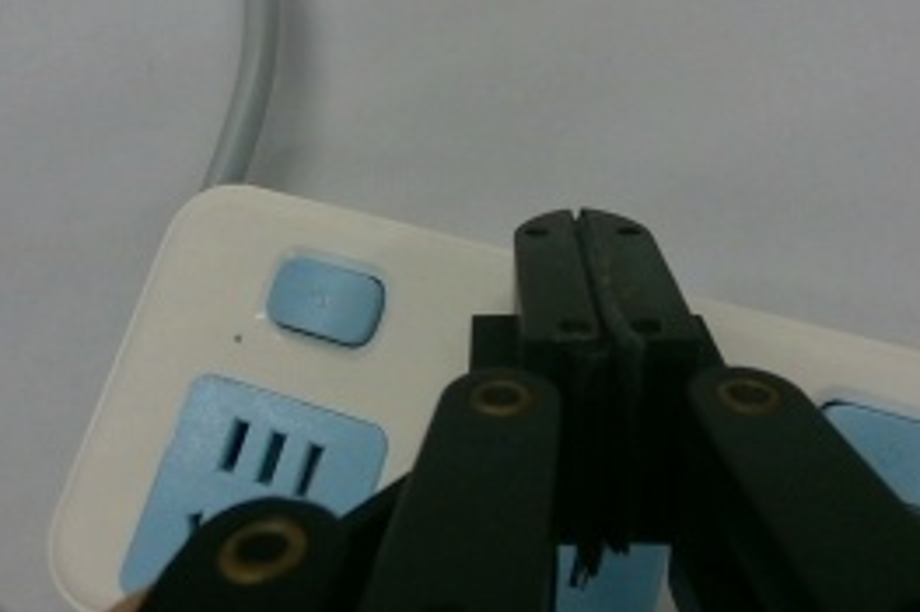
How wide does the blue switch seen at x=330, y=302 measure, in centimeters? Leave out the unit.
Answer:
1.2
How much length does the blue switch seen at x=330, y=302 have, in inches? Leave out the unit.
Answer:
0.7
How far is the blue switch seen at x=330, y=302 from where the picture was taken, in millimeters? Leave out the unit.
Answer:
118
